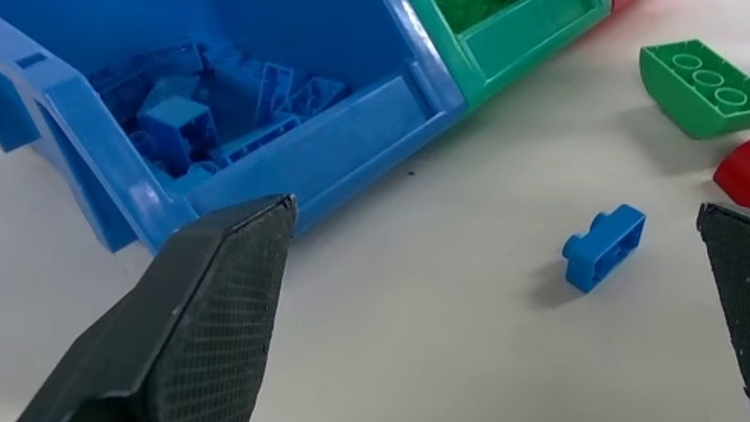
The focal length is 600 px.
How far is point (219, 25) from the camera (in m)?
0.296
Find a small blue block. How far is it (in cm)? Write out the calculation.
Position in the image: (591, 255)
Opposite edges: (565, 278), (636, 211)
Size in pixels = √((636 - 565)² + (278 - 211)²) = 98 px
Physical size ≈ 3.4 cm
Distance = focal length · physical size / size in pixels = 600 · 3.4 / 98 = 20.8 cm
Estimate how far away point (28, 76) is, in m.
0.156
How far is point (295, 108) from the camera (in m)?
0.240
